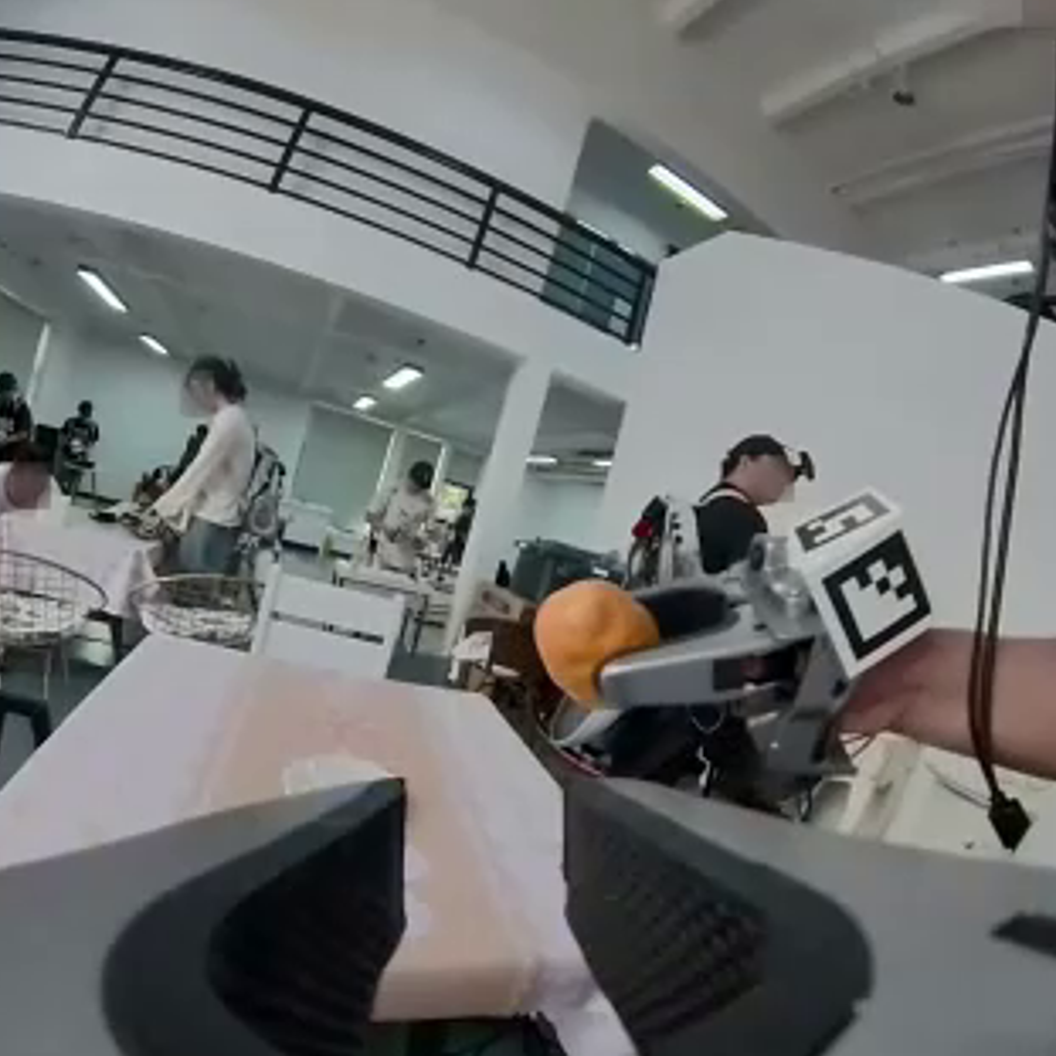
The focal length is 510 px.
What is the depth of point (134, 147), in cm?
247.1
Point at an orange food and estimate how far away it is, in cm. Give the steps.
Location: (589, 623)
Opposite edges: (549, 674), (628, 595)
Apparent size = √((628 − 549)² + (674 − 595)²) = 112 px
True size ≈ 6.4 cm
Depth = focal length × true size / apparent size = 510 × 6.4 / 112 = 29.1 cm
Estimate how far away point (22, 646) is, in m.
1.093
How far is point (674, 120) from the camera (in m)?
3.959
